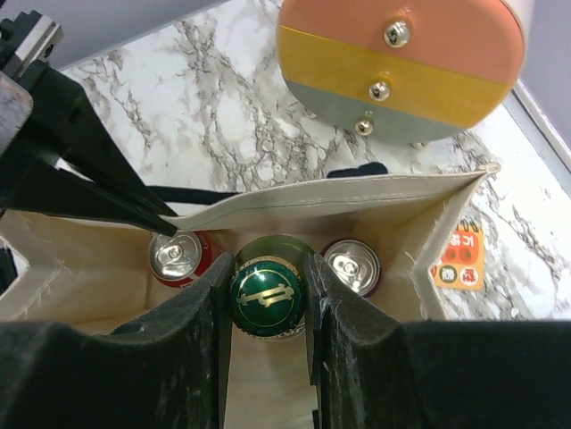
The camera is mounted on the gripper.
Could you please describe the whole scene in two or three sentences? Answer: An open beige bag sits on a white and grey marble-patterned surface, with cans inside it and dark gripper fingers around a round green-topped item. On the left, another dark gripper-like device is at the bag's rim. Behind the bag are a striped orange, yellow and grey-green object with metal knobs and a small orange item with printed markings.
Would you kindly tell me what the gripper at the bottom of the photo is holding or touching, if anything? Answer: A round, green-topped item, possibly a bottle.
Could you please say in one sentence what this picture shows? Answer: A wrist or gripper camera looks down into an open beige bag with cans inside, as a green-topped round item sits between dark gripper fingers over a marble-patterned surface.
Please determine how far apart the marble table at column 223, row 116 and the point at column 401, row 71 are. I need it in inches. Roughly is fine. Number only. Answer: 11
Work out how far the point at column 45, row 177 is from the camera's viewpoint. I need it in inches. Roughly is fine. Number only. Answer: 5
